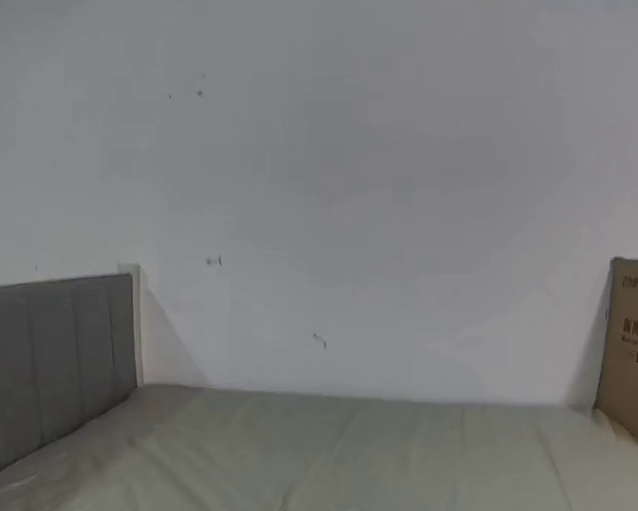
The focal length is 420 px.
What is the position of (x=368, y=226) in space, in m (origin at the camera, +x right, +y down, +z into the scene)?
(0.142, -0.087, 1.209)

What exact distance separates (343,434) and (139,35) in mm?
1472

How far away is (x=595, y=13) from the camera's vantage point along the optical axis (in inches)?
44.60

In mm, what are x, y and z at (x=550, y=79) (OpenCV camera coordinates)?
(720, -603, 1152)

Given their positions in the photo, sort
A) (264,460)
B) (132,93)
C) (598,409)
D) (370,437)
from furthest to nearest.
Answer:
(132,93) > (598,409) > (370,437) > (264,460)

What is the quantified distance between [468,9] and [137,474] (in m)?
1.560

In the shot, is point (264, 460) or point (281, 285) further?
point (281, 285)

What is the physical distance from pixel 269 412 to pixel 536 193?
100.3 centimetres

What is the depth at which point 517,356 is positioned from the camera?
1.152 m

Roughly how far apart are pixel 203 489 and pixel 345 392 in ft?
2.149

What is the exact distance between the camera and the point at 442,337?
1.179 meters

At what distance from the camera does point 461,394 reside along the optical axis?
3.838 feet

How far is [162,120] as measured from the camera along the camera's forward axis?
129.2cm

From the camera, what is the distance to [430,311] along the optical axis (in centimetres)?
118.4

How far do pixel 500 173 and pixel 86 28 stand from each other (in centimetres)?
158.9

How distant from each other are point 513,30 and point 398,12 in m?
0.373

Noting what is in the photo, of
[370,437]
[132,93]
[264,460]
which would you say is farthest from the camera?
[132,93]

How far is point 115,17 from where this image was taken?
52.51 inches

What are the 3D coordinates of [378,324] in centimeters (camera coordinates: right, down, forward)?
(17.5, 20.0, 120.0)

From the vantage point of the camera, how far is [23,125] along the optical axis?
53.71 inches

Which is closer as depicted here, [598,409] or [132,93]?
[598,409]

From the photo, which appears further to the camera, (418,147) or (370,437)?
(418,147)

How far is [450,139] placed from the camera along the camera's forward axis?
118.7 cm
